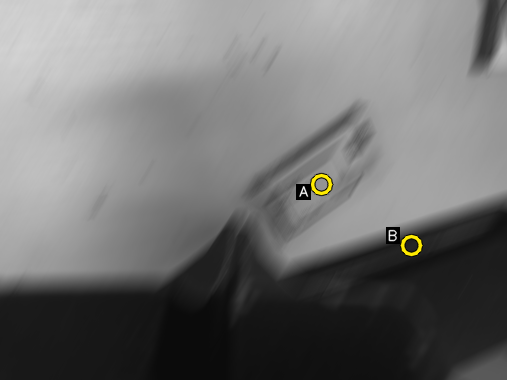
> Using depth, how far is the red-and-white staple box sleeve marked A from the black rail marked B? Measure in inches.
4.2 inches
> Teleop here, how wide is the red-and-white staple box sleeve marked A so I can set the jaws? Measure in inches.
1.5 inches
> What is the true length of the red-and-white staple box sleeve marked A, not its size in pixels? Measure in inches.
2.6 inches
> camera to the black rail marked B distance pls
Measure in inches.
8.6 inches
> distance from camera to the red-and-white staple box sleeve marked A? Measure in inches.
6.1 inches
